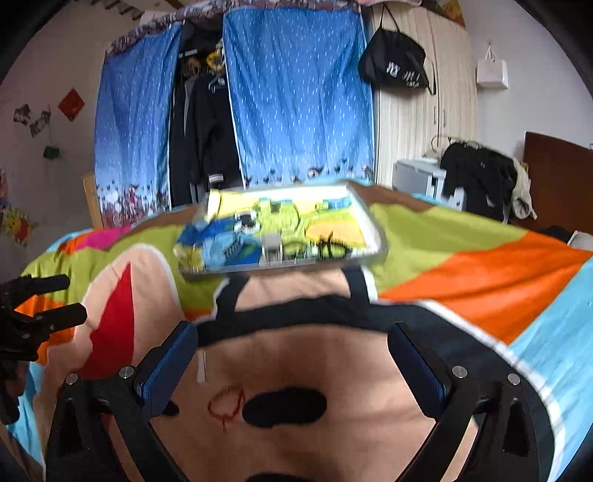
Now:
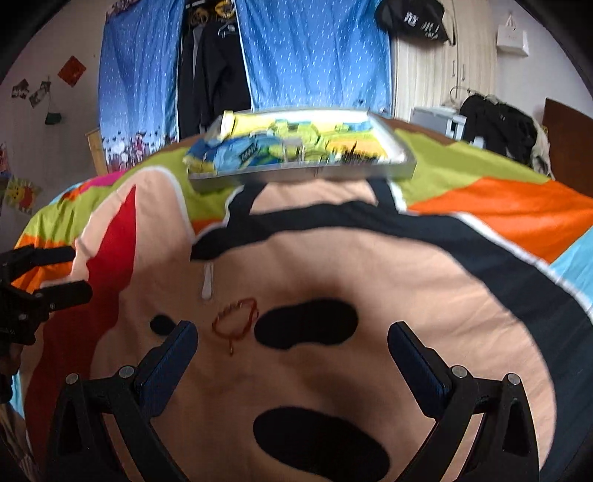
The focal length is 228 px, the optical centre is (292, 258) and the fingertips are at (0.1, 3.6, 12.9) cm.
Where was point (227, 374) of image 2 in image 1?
[222, 447]
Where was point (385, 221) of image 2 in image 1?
[357, 314]
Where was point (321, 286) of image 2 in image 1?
[297, 375]
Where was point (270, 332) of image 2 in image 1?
[254, 414]
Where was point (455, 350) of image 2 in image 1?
[405, 432]
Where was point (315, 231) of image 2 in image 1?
[293, 327]
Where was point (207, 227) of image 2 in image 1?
[198, 318]
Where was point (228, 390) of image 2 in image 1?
[224, 460]
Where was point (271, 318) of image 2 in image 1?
[255, 402]
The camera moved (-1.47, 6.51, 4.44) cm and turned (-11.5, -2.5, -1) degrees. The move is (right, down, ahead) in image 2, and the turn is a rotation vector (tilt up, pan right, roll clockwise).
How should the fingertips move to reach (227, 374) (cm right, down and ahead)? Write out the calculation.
Match in image 1: (222, 447)
Lens distortion: too large to triangulate
Depth by eye ≈ 16.6 cm
Right of the camera ≈ -5.4 cm
Down from the camera ≈ 9.6 cm
Offset = (right, down, depth) − fingertips = (-5.4, 9.6, 16.6) − (0.1, 3.6, 12.9) = (-5.5, 6.0, 3.7) cm
Between the fingers? no
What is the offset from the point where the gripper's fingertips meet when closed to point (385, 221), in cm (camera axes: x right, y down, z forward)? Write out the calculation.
Match in image 1: (357, 314)
Lens distortion: too large to triangulate
Depth by eye ≈ 27.2 cm
Right of the camera ≈ 11.9 cm
Down from the camera ≈ -4.7 cm
Offset = (right, down, depth) − fingertips = (11.9, -4.7, 27.2) − (0.1, 3.6, 12.9) = (11.8, -8.3, 14.3) cm
Between the fingers? no
